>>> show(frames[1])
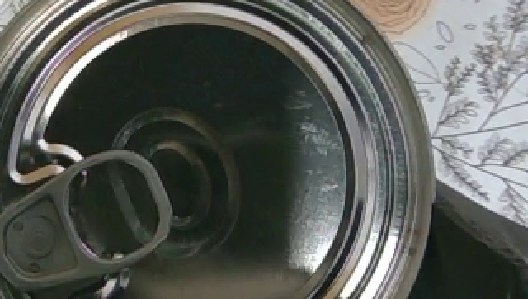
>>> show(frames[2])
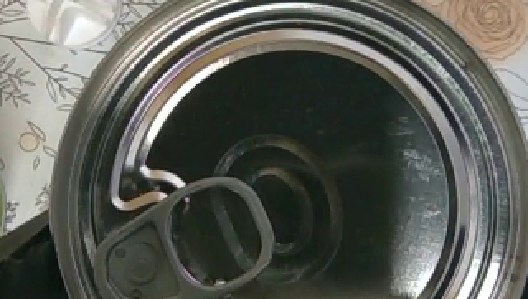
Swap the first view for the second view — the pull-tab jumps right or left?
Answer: Right.
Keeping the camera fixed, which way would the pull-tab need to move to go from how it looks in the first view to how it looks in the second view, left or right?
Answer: Right.
